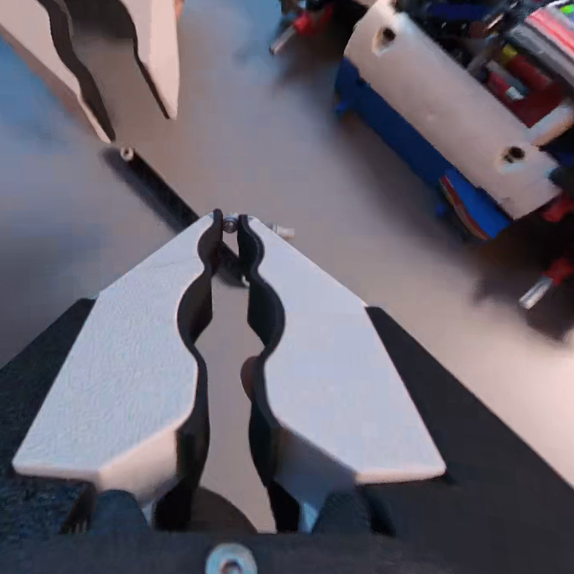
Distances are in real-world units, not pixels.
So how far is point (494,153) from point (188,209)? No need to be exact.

0.12 meters

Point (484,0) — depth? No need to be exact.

0.17 meters

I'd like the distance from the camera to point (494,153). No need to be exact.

0.17 meters

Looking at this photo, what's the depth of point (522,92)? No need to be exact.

0.21 meters

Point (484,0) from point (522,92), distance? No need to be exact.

0.06 meters

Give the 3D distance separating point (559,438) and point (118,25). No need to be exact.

0.28 meters

